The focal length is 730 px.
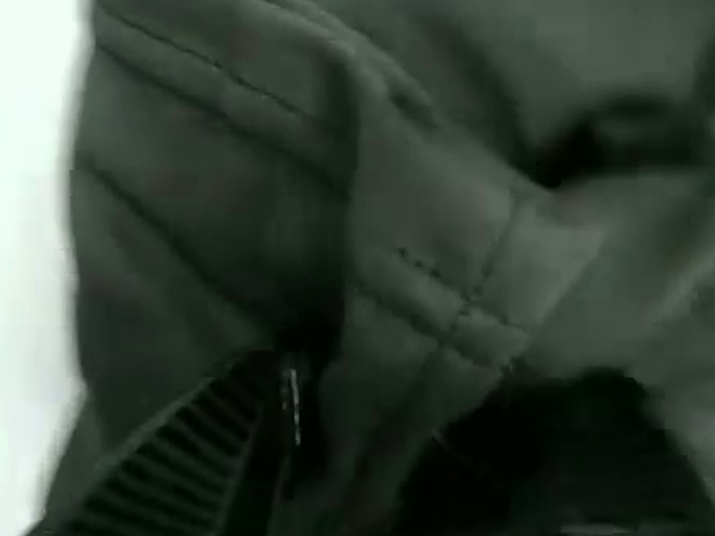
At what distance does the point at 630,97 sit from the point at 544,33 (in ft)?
0.06

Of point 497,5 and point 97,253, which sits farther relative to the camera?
point 97,253

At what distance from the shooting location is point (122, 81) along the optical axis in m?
0.15

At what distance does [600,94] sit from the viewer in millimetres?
118

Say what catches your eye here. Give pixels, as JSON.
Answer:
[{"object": "crumpled dark shirt", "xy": [484, 151]}]

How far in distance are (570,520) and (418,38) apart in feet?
0.27

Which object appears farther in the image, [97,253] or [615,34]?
[97,253]

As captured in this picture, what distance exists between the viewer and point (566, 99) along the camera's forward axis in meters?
0.12

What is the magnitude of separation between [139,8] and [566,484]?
0.379ft

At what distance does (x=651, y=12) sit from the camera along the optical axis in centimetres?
11.6

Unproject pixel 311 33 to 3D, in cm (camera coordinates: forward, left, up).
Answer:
(12.5, 0.8, 4.0)

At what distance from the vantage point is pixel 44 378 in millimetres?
179

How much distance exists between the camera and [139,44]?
144mm

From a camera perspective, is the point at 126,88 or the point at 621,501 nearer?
the point at 621,501

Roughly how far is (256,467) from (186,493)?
0.01 meters

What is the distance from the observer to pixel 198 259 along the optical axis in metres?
0.15

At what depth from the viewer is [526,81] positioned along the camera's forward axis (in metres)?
0.12

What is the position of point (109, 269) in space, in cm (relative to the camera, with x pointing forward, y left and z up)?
(15.5, 5.3, 0.0)
